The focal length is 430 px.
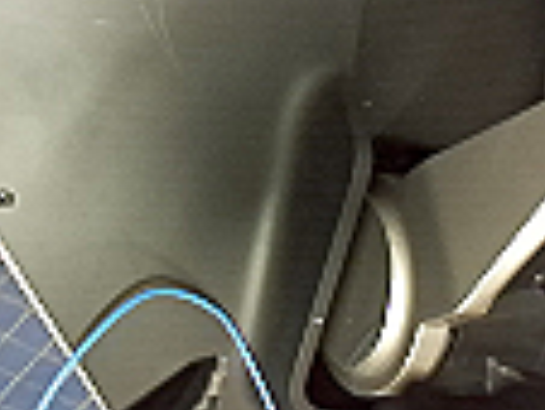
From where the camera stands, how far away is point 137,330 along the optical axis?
256mm

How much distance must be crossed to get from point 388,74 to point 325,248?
0.137 metres

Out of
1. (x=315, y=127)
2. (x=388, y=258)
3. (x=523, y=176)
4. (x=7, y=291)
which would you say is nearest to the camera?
(x=523, y=176)

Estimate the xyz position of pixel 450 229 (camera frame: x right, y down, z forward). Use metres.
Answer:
(0.079, 0.011, 0.192)

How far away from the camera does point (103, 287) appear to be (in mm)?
246

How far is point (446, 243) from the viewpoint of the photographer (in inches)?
7.59

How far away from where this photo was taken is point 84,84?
0.723 feet

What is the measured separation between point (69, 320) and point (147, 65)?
14.9cm

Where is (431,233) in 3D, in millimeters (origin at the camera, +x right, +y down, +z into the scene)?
(74, 13, 200)

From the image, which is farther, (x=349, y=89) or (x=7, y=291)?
(x=7, y=291)

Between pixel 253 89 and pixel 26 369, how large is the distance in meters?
0.567

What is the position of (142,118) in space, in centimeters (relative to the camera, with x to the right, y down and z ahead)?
(-7.0, -4.7, 23.3)

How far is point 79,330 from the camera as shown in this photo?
9.71 inches

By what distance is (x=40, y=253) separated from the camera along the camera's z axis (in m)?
0.231

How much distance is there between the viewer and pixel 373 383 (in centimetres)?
22.3

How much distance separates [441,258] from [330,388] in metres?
0.150

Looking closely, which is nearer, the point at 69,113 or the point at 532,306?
the point at 532,306

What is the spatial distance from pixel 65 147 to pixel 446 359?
220 millimetres

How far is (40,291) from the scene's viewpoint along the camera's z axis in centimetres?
23.6

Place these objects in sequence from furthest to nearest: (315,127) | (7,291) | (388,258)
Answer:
(7,291), (315,127), (388,258)

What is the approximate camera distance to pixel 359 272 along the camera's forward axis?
0.243m

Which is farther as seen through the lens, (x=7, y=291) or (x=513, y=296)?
(x=7, y=291)

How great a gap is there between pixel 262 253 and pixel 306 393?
0.096m
